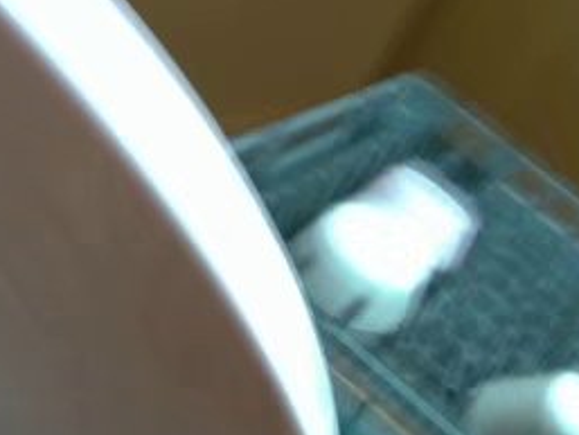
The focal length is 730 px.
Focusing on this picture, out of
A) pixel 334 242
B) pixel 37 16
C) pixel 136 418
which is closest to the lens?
pixel 37 16

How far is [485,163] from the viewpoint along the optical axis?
903mm

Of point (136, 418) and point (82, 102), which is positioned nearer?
point (82, 102)

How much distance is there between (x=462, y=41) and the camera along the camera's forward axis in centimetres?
104.5

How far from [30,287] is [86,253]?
0.015 metres

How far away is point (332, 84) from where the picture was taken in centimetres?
100.1

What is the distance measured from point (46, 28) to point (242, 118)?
0.842 meters

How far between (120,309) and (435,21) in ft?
3.387

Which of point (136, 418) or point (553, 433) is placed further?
point (553, 433)

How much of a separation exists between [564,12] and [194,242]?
99.1cm

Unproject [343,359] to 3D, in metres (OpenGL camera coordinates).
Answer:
(0.038, -0.098, -0.503)

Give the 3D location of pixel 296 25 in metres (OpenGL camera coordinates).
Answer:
(0.009, 0.218, -0.836)

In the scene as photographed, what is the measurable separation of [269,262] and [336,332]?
1.427 ft

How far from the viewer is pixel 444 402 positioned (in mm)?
602

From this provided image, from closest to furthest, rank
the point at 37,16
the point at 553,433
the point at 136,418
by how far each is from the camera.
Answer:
the point at 37,16 < the point at 136,418 < the point at 553,433

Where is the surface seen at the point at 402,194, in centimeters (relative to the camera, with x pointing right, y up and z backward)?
(10.5, 2.1, -66.9)

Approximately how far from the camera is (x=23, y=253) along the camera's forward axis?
0.109m

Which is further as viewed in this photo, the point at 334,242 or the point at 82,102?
the point at 334,242

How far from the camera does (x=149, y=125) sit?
67 mm

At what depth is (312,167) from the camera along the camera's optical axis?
2.359 feet

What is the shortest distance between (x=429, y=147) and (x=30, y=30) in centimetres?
87.8

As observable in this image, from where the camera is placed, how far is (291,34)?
0.840 m

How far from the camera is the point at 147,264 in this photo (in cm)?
10.1
